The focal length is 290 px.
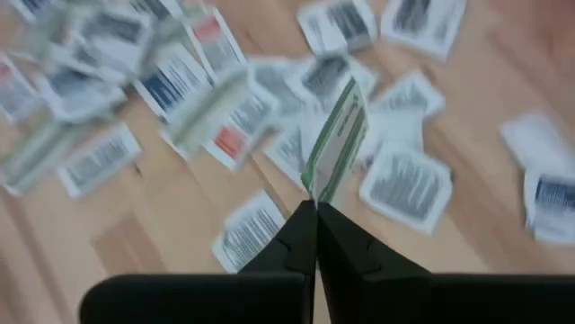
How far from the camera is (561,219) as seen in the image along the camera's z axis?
19.1 centimetres

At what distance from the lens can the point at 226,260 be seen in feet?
0.669

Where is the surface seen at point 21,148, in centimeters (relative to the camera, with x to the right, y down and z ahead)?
(-21.3, -1.1, 23.1)

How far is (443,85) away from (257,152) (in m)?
0.146

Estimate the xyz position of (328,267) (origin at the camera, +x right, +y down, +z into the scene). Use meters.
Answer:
(0.012, 0.030, 0.084)

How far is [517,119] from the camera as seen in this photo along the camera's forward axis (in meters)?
0.206

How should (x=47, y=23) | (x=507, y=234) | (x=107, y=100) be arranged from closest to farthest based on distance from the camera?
(x=507, y=234)
(x=107, y=100)
(x=47, y=23)

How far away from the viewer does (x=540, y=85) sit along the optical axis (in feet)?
0.687

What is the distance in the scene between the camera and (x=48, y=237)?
0.217 meters

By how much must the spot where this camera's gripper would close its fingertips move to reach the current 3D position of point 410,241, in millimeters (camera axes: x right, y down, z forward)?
(72, 35, 88)

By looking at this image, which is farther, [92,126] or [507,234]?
[92,126]

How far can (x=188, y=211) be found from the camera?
212mm

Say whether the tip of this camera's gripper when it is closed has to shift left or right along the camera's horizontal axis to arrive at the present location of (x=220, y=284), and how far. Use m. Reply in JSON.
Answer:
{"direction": "left", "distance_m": 0.019}

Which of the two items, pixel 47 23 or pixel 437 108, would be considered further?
pixel 47 23

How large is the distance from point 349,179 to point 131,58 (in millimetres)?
188

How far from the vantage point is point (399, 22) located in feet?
0.736

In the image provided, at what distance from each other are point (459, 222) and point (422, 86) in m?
0.099

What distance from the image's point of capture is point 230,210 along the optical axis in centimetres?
21.0

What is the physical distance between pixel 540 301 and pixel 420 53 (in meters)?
0.221

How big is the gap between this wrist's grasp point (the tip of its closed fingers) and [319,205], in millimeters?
9

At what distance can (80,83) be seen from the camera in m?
0.222

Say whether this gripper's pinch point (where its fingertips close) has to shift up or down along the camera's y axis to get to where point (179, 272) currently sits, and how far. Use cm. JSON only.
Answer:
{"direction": "down", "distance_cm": 5.9}

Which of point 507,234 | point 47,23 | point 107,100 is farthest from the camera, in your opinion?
point 47,23

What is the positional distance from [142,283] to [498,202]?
0.752 ft

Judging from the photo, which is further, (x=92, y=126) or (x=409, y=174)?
(x=92, y=126)

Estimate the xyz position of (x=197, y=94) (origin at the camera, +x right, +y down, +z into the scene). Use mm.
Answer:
(-71, -53, 227)

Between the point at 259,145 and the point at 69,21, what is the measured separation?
0.653ft
